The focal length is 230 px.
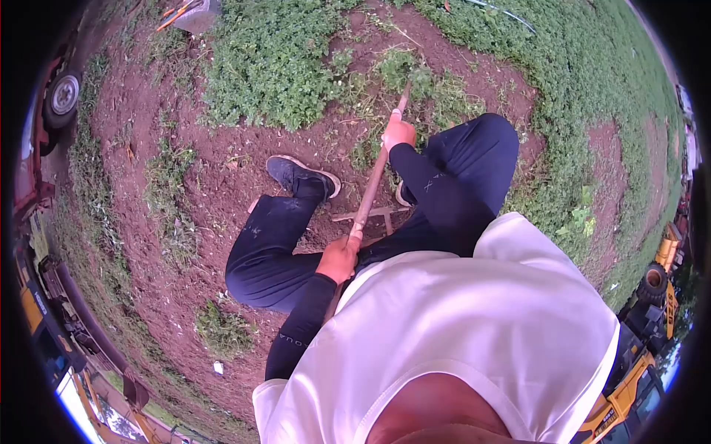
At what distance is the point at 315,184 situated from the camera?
2.270ft

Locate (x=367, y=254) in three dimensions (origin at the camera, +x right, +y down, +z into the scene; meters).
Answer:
(0.013, 0.071, 0.464)

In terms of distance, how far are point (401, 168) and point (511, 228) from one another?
0.903ft

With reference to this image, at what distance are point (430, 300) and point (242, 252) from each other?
46.8 centimetres

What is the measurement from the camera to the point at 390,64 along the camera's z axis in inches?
16.56

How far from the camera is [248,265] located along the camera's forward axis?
0.465 metres

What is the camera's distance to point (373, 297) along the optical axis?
270mm

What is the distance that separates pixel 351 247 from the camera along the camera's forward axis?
0.437m

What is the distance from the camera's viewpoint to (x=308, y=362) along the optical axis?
21.6cm

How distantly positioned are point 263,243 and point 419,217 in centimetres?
37.2

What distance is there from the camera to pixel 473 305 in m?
0.168

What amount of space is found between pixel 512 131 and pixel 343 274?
44.4 centimetres

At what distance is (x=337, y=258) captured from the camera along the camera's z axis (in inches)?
16.27

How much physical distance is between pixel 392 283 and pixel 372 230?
0.581m

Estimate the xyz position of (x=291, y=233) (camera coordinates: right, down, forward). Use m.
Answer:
(-0.185, 0.035, 0.583)

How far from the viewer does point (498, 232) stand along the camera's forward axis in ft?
0.805

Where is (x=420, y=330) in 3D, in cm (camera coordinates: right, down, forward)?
(5.3, 9.9, 18.1)
